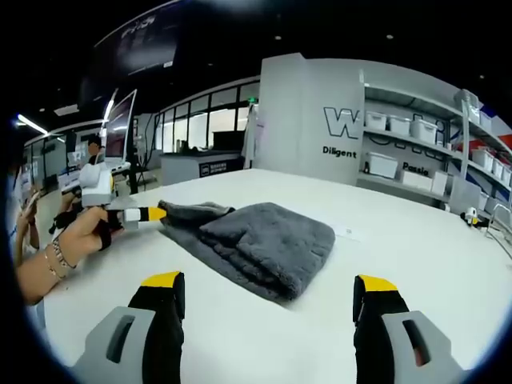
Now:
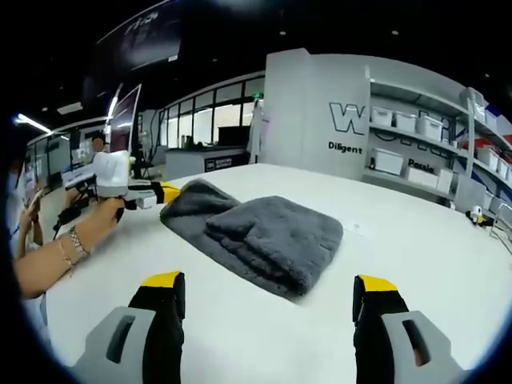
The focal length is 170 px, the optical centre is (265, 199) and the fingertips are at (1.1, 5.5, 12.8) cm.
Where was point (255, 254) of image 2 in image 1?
[247, 260]
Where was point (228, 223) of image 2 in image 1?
[222, 229]
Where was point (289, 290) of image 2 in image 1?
[279, 295]
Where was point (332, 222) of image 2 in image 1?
[324, 228]
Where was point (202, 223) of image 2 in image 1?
[197, 230]
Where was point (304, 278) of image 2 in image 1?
[293, 283]
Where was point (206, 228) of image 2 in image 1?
[200, 234]
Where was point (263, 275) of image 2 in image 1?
[255, 281]
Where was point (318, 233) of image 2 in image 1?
[310, 239]
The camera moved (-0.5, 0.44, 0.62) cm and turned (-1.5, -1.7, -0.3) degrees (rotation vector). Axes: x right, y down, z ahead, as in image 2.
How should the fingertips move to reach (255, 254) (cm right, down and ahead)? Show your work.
In image 1: (247, 260)
Lens distortion: small
Without the rotation = (247, 260) rotated by (1.5, 1.7, 0.3) degrees = (252, 255)
Disparity in x = 252 - 255 = -3 px, too small to triangulate
Depth ≈ 21.1 cm
Right of the camera ≈ -1.3 cm
Down from the camera ≈ 7.0 cm
Offset = (right, down, depth) - fingertips = (-1.3, 7.0, 21.1) - (1.1, 5.5, 12.8) = (-2.4, 1.5, 8.3) cm
Is that point where the fingertips would close? no
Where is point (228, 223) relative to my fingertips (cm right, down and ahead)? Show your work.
In image 1: (222, 229)
Lens distortion: small
Without the rotation = (222, 229) rotated by (1.5, 1.7, 0.3) degrees = (227, 224)
Disparity in x = 227 - 228 = -1 px, too small to triangulate
Depth ≈ 25.7 cm
Right of the camera = (x - centre x) × depth / focal length = (228 - 265) × 25.7 / 170 = -5.6 cm
Down from the camera = (y - centre y) × depth / focal length = (223 - 199) × 25.7 / 170 = 3.6 cm
Offset = (right, down, depth) - fingertips = (-5.6, 3.6, 25.7) - (1.1, 5.5, 12.8) = (-6.7, -1.9, 12.9) cm
Is that point where the fingertips would close? no
